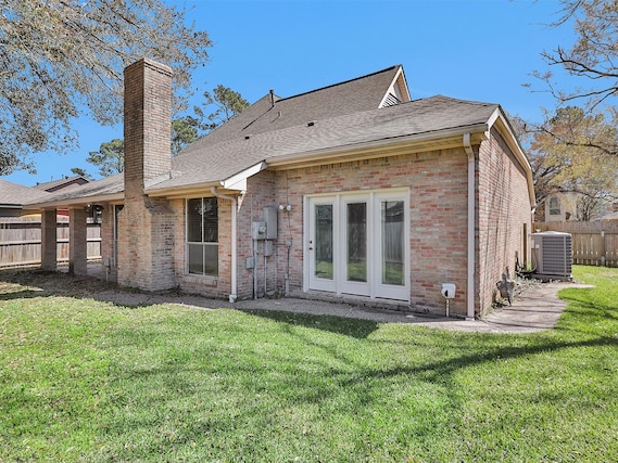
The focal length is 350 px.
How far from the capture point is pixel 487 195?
22.6ft

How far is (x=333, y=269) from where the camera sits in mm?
7876

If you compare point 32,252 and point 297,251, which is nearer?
point 297,251

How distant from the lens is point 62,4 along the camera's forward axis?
630cm

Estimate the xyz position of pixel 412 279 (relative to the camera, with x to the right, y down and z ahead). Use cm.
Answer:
(195, 91, 675)

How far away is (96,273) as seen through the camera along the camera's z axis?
507 inches

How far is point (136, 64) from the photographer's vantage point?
8.99 m

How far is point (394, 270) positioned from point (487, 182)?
7.98ft

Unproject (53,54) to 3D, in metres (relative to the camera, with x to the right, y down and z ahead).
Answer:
(-4.87, -3.38, 6.65)

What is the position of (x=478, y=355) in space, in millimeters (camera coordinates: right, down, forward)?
(2107, 1543, 4450)

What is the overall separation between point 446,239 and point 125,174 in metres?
8.50

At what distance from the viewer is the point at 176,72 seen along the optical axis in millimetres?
10174

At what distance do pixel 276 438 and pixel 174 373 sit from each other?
5.40 feet

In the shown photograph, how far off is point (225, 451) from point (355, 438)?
98 centimetres

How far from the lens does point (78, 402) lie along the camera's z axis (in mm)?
3236

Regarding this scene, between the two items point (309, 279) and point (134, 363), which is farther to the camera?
point (309, 279)

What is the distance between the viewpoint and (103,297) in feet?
27.7

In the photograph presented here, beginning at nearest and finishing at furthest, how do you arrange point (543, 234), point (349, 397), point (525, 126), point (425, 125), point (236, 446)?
point (236, 446) < point (349, 397) < point (425, 125) < point (543, 234) < point (525, 126)

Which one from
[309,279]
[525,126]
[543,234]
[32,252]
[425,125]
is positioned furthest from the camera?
[525,126]

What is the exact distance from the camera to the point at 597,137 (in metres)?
15.3

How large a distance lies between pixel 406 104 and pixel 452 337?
22.1ft

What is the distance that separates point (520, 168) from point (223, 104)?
22672mm

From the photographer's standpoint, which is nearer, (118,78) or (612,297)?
(612,297)
